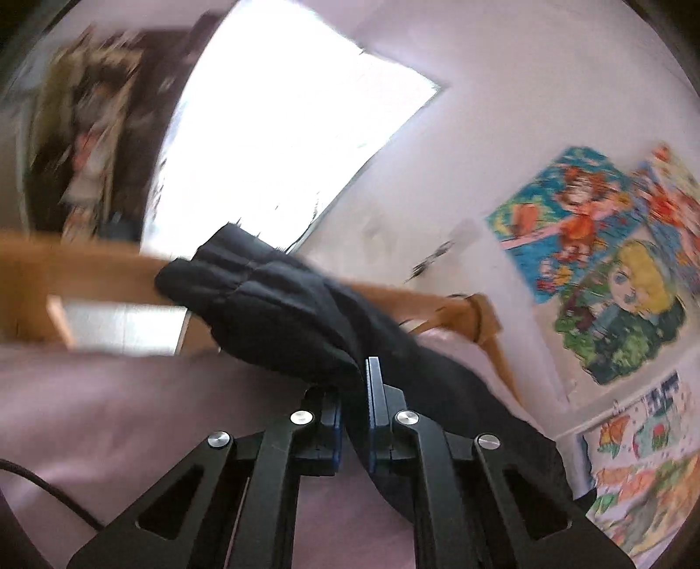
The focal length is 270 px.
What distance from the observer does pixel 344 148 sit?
1.01 m

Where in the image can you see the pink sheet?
(110, 403)

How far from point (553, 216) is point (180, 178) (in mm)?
1549

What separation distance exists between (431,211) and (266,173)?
78.9 centimetres

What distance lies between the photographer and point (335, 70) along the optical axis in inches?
31.73

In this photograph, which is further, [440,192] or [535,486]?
[440,192]

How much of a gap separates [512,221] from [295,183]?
0.93 metres

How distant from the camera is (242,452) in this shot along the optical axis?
6.4cm

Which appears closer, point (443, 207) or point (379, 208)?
point (443, 207)

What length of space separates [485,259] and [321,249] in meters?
0.71

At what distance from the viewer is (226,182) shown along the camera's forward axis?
1.13 metres

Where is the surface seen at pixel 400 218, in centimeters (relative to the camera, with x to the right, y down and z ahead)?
(15.8, -24.2, 82.6)

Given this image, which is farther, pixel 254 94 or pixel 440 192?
pixel 254 94

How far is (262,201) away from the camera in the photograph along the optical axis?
119.9cm

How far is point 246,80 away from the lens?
0.80m

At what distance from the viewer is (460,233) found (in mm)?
664

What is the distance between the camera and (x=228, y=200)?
1.20 metres

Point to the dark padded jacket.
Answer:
(280, 302)

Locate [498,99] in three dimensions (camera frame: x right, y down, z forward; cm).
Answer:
(43.7, -58.0, 54.9)
